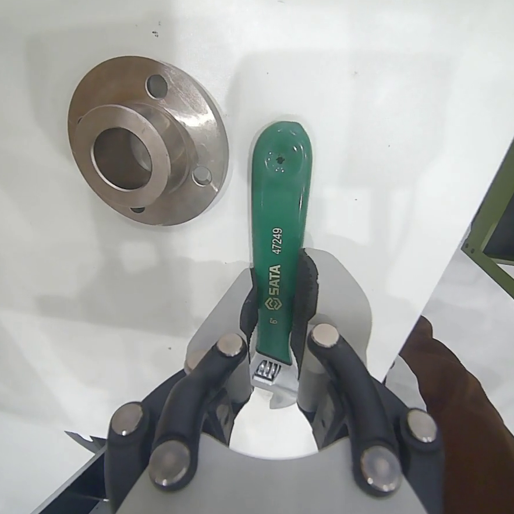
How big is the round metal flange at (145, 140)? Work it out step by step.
Physical span: about 4.9 cm
Opposite edges: (95, 191), (201, 86)
Apparent span = sqrt((201 - 95)^2 + (191 - 86)^2) = 149 px
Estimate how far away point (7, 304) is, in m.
0.15
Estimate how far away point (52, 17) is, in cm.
8.0
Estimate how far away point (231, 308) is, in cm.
10.3
